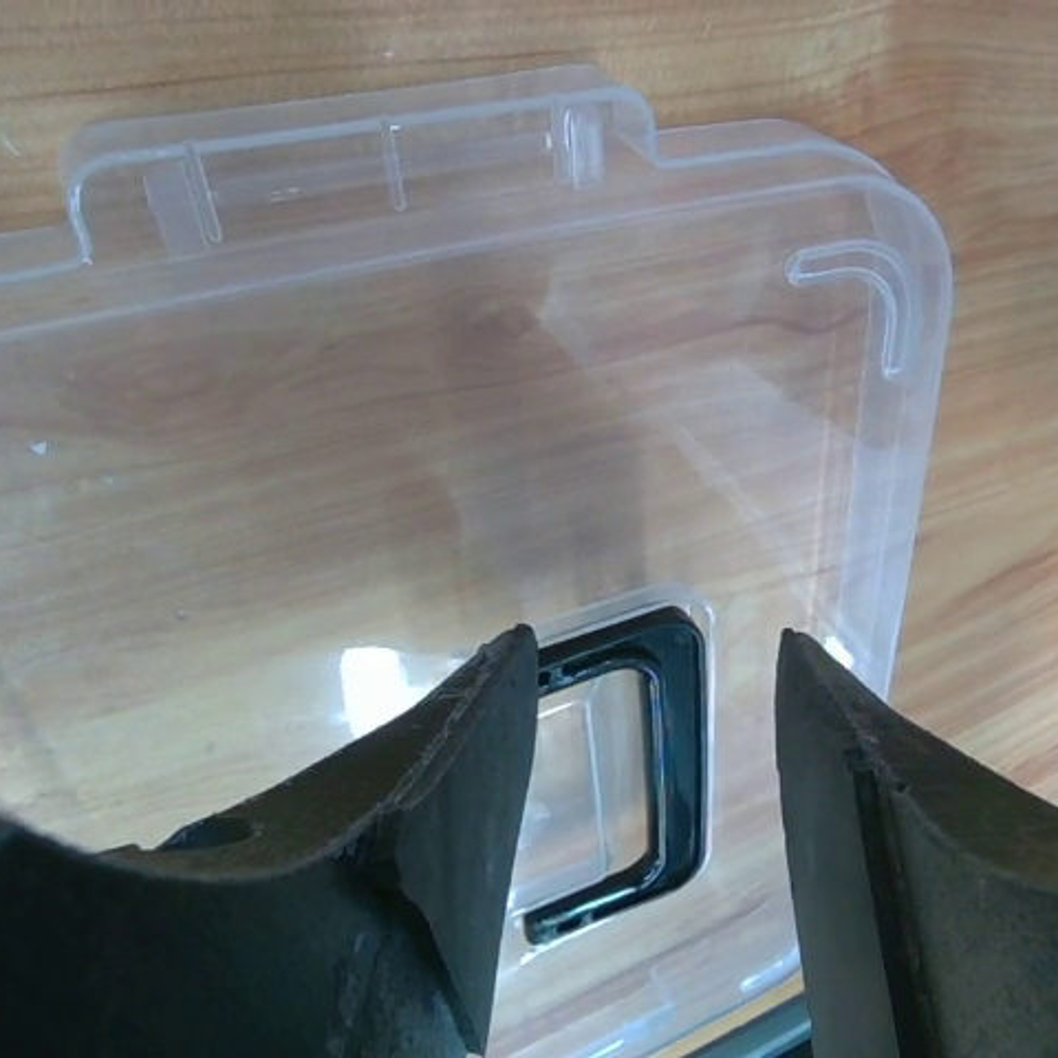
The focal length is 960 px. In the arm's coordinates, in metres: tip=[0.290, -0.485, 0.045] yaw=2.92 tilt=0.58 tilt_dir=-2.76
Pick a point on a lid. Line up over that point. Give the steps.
Lid: pixel (450, 362)
Spot straight below the gripper: (568, 551)
Error right in the picture ≈ -0.018 m
Error up in the picture ≈ 0.040 m
Picture right, in the arm's axes = (cos(yaw), sin(yaw)) = (cos(2.92), sin(2.92)) = (-0.976, 0.220)
Picture up, in the arm's axes = (-sin(yaw), cos(yaw)) = (-0.220, -0.976)
Move = error right * picture right + error up * picture up = -0.018 * (-0.976, 0.220) + 0.040 * (-0.220, -0.976) = (0.009, -0.043) m
New position = tip + move = (0.290, -0.485) + (0.009, -0.043) = (0.299, -0.528) m
Length of the move = sqrt(0.009^2 + (-0.043)^2) = 0.044 m
Already lined up (within 0.02 m)? 0.044 >= 0.02, so no
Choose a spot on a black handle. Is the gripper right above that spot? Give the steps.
Black handle: pixel (651, 644)
Spot straight below the gripper: (568, 551)
Error right in the picture ≈ 0.007 m
Error up in the picture ≈ -0.011 m
Picture right, in the arm's axes = (cos(yaw), sin(yaw)) = (cos(2.92), sin(2.92)) = (-0.976, 0.220)
Picture up, in the arm's axes = (-sin(yaw), cos(yaw)) = (-0.220, -0.976)
Move = error right * picture right + error up * picture up = 0.007 * (-0.976, 0.220) + (-0.011) * (-0.220, -0.976) = (-0.004, 0.012) m
New position = tip + move = (0.290, -0.485) + (-0.004, 0.012) = (0.286, -0.473) m
Length of the move = sqrt((-0.004)^2 + 0.012^2) = 0.013 m
Lined up (within 0.02 m)? 0.013 < 0.02, so yes
